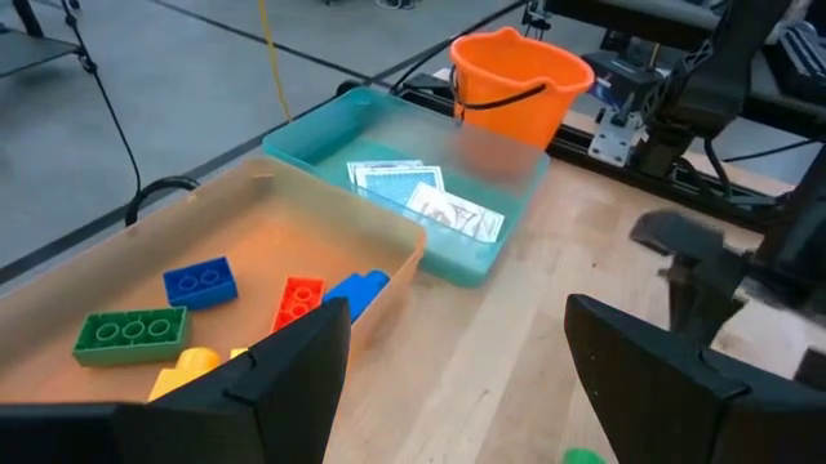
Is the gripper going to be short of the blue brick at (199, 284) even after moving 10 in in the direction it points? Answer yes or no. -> No.
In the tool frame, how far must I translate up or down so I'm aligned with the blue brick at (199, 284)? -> Down 3.6 in.
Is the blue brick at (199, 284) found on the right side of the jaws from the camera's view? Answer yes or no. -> No.
